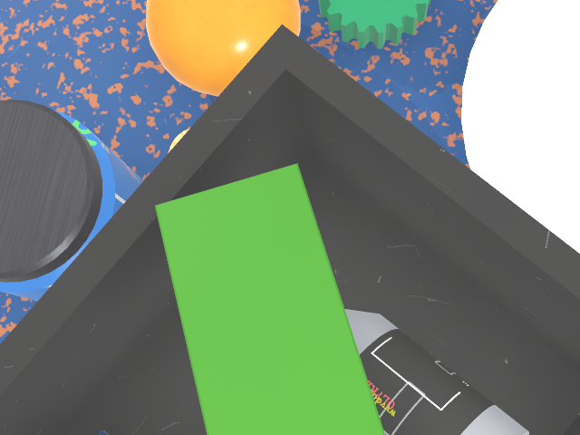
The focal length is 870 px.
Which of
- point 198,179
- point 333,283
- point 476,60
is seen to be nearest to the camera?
point 333,283

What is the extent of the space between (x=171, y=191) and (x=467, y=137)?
16.0cm

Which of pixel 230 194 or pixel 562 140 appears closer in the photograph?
pixel 230 194

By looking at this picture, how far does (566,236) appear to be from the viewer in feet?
1.314

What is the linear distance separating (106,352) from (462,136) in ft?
0.651

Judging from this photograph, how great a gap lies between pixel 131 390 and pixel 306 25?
20.2 centimetres

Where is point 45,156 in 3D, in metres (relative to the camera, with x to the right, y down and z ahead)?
(-0.092, -0.023, 0.326)

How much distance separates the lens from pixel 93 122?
1.457 feet

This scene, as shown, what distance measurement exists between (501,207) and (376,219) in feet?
0.412

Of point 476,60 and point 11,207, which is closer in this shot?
point 11,207

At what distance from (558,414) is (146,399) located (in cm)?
19.1

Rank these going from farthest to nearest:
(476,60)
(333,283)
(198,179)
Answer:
(476,60)
(198,179)
(333,283)

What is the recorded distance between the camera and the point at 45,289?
34.0cm

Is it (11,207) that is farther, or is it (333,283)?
(11,207)

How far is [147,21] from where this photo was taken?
40.1 cm

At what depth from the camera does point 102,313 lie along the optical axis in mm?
332

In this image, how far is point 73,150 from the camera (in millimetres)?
325

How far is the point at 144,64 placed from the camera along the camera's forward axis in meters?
0.448

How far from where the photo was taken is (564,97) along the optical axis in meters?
0.422

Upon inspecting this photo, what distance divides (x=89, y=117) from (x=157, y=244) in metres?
0.141

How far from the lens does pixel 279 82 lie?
31.9 centimetres

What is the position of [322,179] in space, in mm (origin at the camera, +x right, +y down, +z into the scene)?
(16, -18, 425)

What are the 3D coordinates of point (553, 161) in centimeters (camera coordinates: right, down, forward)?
(12.6, -2.7, 41.6)
